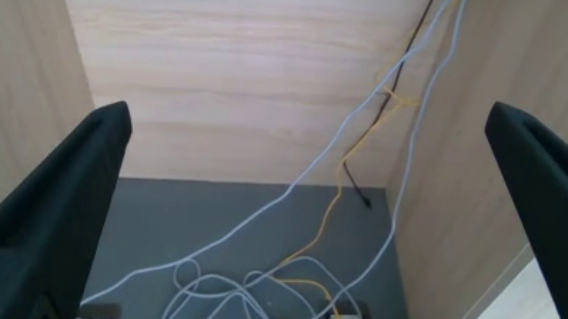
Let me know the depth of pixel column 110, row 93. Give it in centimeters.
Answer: 108.5
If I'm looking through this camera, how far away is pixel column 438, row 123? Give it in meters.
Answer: 0.999
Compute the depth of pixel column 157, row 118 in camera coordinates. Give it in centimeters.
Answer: 113.6
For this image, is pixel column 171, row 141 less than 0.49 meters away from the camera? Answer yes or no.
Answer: No
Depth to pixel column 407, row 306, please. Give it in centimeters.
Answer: 115.5
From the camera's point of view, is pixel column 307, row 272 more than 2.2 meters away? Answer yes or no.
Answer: No
